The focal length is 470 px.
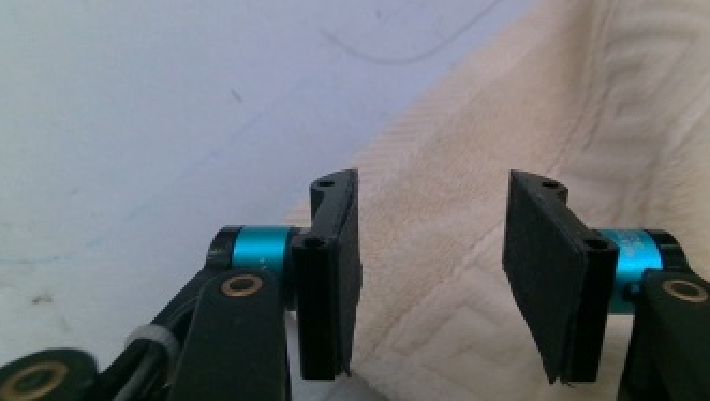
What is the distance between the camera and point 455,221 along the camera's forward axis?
5.84 inches

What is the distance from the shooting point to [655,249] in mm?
76

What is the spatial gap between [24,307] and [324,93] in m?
0.11

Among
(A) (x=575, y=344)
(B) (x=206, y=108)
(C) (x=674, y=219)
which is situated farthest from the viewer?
(B) (x=206, y=108)

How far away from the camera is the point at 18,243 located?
0.475 feet

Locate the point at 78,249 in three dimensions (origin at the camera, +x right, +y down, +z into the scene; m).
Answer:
(-0.082, 0.015, 0.144)

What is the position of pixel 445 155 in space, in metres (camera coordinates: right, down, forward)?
(0.031, -0.015, 0.158)

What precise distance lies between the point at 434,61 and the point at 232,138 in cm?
7.9

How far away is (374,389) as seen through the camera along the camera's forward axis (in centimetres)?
12.9

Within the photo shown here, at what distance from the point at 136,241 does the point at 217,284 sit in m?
0.08

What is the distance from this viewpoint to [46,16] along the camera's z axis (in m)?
0.18

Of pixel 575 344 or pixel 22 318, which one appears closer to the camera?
pixel 575 344

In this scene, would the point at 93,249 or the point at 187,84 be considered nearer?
the point at 93,249

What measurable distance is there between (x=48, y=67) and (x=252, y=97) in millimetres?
73

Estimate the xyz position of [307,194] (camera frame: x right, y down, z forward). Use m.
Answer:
(-0.015, -0.002, 0.152)

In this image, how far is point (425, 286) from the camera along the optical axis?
0.460 feet

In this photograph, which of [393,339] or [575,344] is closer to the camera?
[575,344]

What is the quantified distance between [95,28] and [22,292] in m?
0.10

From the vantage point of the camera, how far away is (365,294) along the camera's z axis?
13.9 cm

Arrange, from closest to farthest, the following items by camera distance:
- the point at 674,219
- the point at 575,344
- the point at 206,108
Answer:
the point at 575,344, the point at 674,219, the point at 206,108

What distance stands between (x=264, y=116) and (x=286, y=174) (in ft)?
0.08

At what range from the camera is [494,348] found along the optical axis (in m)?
0.13

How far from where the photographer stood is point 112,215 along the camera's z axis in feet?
0.49
